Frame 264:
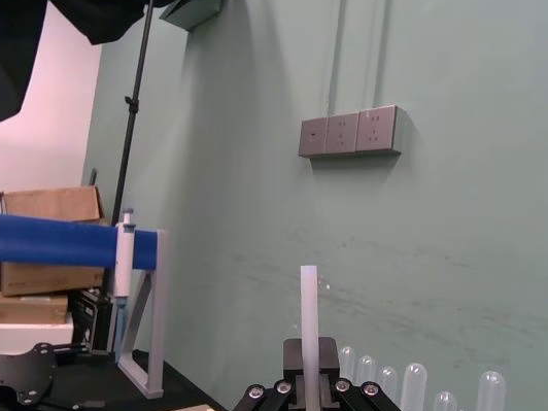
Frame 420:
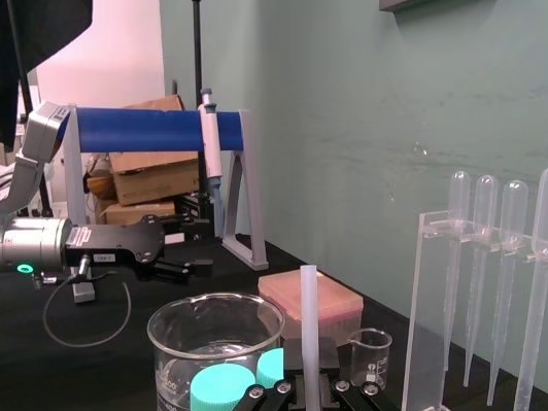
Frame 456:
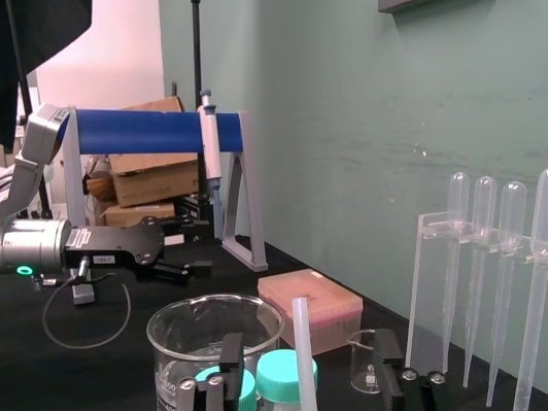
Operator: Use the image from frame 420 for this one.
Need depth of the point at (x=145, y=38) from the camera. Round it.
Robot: 248 centimetres
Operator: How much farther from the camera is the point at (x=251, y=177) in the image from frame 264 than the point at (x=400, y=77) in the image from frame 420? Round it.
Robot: 31 centimetres
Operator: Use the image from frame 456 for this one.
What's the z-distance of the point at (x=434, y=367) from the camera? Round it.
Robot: 33 centimetres
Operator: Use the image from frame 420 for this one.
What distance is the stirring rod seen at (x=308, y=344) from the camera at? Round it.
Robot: 16 centimetres
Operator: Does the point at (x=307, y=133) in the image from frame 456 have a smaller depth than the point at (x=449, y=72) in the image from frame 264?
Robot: no
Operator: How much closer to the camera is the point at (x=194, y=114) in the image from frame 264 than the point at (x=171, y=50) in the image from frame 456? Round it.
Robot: 88 centimetres
